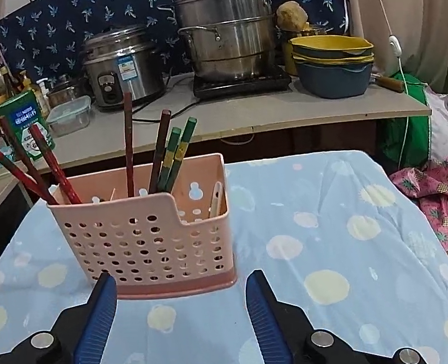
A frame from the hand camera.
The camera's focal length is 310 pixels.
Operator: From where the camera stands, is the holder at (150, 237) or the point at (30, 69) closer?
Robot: the holder at (150, 237)
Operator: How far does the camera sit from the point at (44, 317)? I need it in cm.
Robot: 32.2 cm
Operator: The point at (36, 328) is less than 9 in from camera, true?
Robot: no
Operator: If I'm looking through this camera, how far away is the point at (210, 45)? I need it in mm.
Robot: 787 mm
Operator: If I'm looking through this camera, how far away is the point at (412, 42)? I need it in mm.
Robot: 970 mm
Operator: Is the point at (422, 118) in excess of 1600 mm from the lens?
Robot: no
